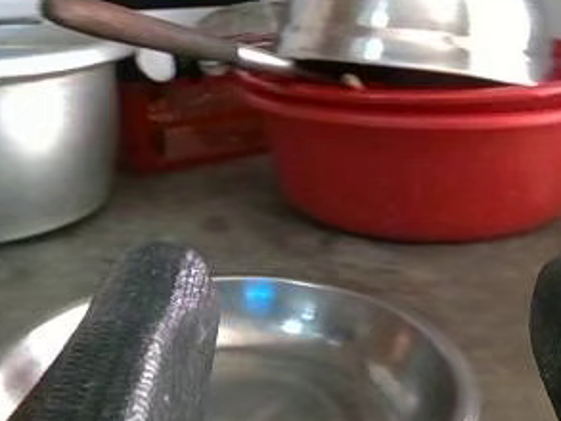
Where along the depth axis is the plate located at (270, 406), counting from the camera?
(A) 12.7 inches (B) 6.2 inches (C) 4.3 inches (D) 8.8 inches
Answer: A
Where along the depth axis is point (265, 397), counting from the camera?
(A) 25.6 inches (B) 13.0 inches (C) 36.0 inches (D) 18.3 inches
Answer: B
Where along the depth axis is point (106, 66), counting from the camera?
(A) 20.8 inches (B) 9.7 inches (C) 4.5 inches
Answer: A
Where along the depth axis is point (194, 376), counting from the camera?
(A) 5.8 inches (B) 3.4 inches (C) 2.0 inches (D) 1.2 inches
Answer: B
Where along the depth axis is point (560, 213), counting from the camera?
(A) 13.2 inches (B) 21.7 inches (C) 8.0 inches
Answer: B
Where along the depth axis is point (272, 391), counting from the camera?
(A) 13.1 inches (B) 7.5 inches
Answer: A
